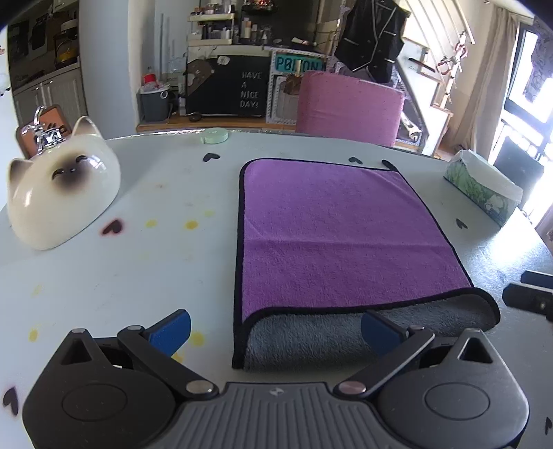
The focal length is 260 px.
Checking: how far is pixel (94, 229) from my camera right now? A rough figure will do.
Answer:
26cm
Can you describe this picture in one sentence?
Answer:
A black two-fingered gripper reaches over a white table where a purple and grey cloth with black edging lies, with a cat-faced object, a tissue box and a cluttered room beyond.
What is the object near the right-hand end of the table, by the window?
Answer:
A tissue box
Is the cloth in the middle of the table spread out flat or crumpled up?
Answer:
Spread out flat
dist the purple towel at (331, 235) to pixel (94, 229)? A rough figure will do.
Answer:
29cm
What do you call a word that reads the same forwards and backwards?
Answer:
A palindrome
